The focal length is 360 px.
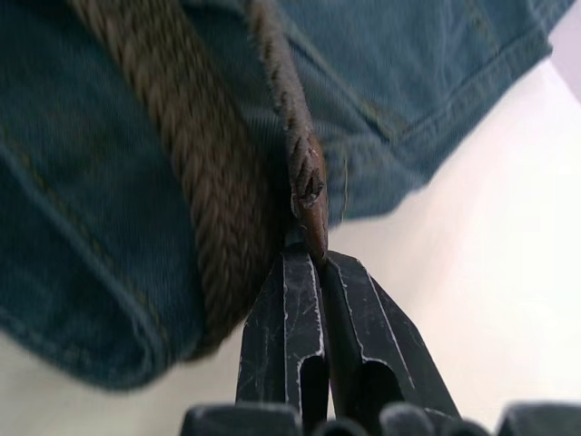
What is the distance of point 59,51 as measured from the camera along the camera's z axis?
0.285 ft

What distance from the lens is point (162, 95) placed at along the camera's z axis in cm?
8.1

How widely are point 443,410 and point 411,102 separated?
14.8 centimetres

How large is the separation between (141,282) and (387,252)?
9.8 cm

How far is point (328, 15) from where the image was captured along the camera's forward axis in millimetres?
150

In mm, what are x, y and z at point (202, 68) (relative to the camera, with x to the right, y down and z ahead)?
(-22, -37, 89)

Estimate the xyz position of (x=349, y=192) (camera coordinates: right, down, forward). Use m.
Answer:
(0.019, -0.008, 0.118)

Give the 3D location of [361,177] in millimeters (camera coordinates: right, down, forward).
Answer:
(24, -13, 123)

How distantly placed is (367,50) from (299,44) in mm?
40

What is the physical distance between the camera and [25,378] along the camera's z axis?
0.088 metres

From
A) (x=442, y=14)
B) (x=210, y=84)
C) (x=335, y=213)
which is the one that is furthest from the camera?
(x=442, y=14)

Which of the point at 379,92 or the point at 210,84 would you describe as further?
the point at 379,92

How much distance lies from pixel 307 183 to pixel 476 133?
0.164 m

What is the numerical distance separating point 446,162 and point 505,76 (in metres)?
0.088

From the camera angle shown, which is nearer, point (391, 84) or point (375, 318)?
point (375, 318)

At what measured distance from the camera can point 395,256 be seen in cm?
14.8

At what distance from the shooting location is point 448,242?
168 millimetres

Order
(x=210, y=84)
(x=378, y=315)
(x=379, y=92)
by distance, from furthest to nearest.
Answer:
(x=379, y=92) → (x=210, y=84) → (x=378, y=315)

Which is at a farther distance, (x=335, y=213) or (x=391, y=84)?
(x=391, y=84)

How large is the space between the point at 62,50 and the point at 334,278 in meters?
0.086

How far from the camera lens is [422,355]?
0.061m

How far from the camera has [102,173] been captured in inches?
3.36

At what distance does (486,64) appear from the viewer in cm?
21.0
